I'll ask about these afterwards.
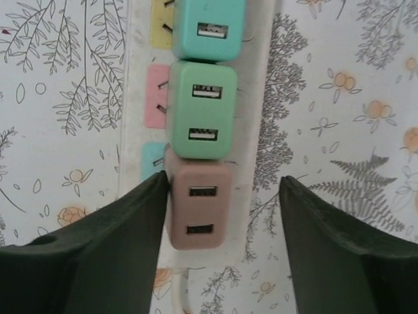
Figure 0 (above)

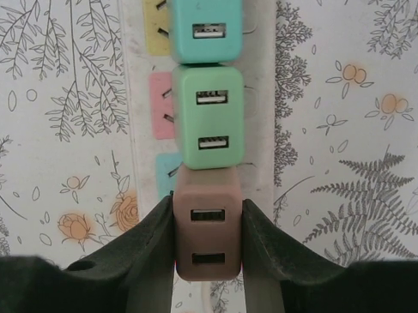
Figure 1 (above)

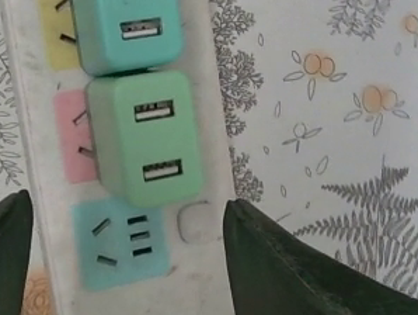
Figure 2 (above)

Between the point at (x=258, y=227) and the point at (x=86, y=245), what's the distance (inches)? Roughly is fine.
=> 4
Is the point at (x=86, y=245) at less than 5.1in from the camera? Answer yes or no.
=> No.
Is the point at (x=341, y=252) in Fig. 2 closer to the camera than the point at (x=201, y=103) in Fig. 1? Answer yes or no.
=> No.
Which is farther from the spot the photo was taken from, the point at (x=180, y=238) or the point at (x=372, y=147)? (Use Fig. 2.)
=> point at (x=372, y=147)
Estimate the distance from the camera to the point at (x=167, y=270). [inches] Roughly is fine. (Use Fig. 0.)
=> 9
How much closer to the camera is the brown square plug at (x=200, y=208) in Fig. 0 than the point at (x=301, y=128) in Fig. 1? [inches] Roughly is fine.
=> 3
